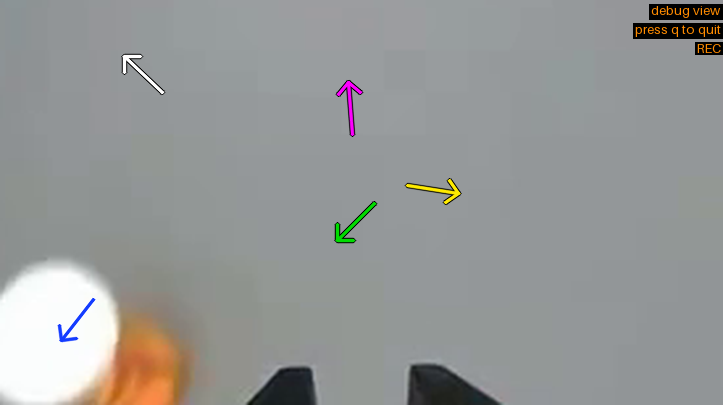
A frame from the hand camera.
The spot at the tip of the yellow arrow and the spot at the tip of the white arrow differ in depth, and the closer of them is the spot at the tip of the yellow arrow.
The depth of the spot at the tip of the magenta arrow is 0.36 m.
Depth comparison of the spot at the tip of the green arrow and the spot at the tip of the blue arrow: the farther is the spot at the tip of the green arrow.
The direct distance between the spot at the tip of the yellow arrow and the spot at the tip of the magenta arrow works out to 0.07 m.
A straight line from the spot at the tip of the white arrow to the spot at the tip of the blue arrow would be 0.17 m long.
